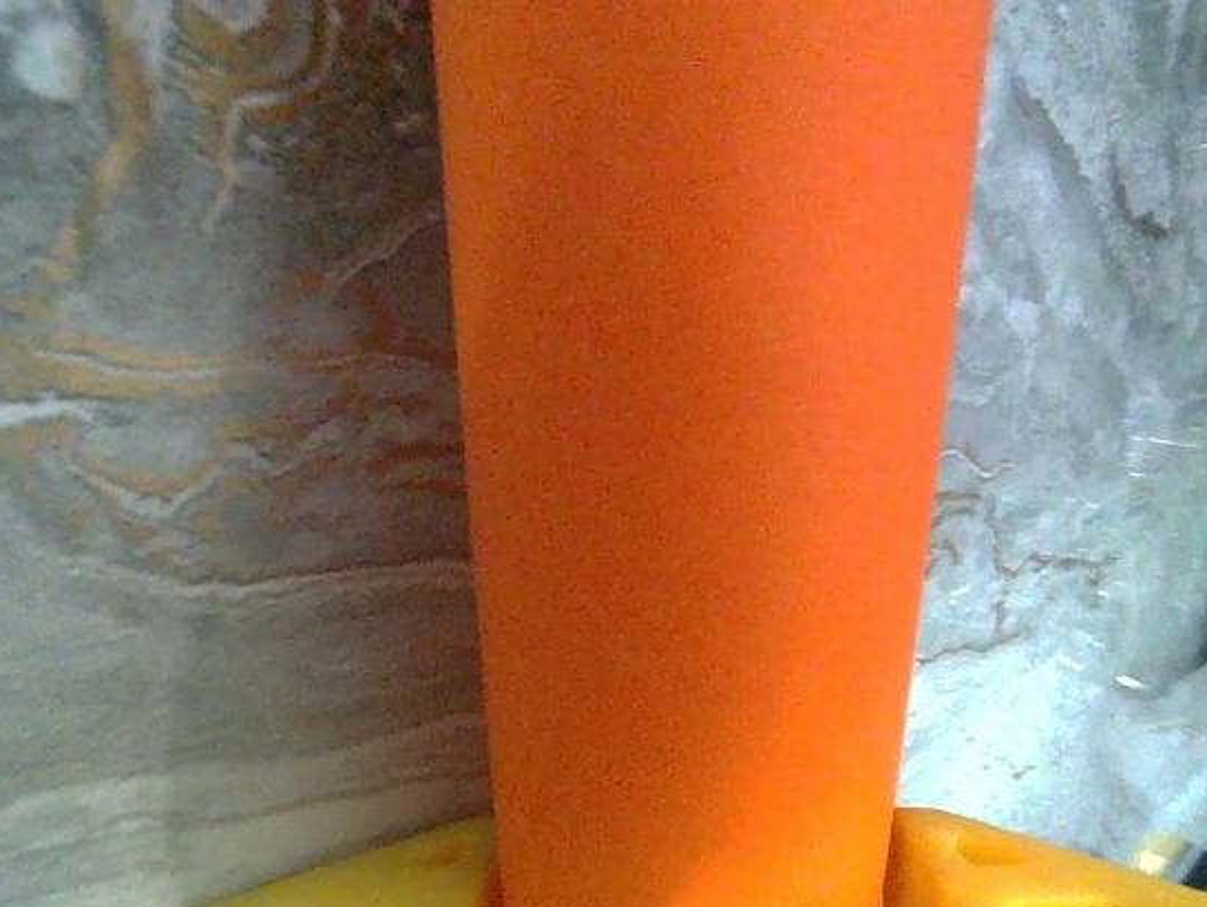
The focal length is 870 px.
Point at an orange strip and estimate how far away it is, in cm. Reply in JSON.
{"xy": [710, 193], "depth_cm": 4.9}
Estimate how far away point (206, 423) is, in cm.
6.3
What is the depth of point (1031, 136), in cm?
13.6
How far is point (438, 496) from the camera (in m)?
0.078
